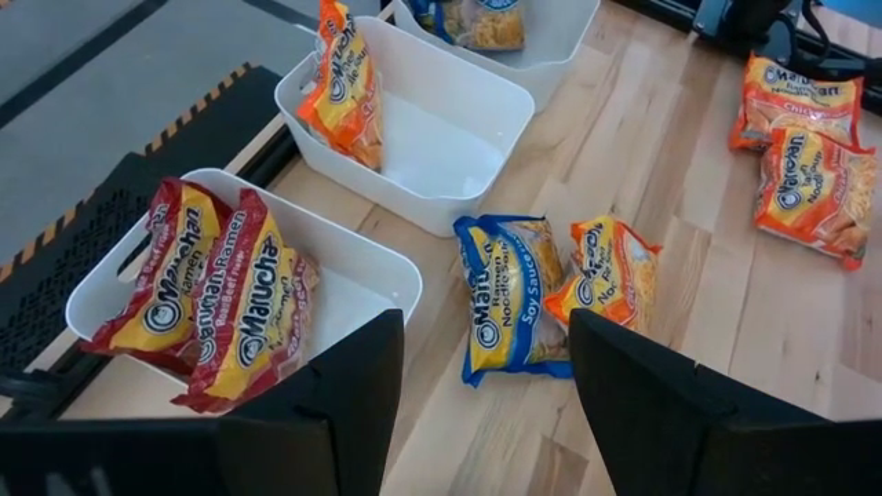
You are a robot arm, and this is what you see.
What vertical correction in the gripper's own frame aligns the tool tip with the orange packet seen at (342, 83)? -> Up 6.1cm.
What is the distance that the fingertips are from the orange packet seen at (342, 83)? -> About 31.2cm.
